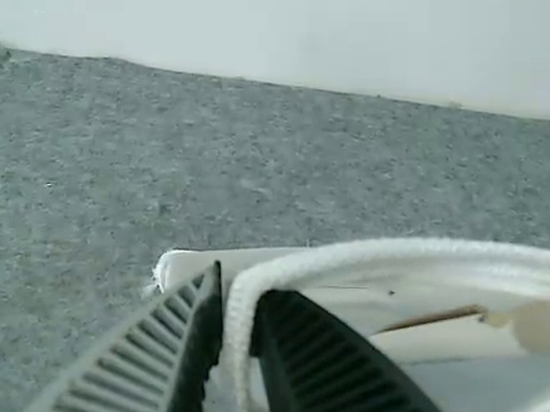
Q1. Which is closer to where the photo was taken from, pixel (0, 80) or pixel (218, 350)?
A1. Pretty sure it's pixel (218, 350).

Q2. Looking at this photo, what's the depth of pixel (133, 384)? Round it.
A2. It's roughly 0.09 m from the lens.

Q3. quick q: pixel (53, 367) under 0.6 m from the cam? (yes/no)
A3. yes

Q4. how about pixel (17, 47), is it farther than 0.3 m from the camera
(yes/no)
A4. yes

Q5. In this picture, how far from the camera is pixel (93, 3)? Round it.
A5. 0.41 m, roughly.

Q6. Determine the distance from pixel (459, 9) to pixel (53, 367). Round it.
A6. approx 0.36 m

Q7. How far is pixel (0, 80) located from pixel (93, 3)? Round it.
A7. ~0.09 m

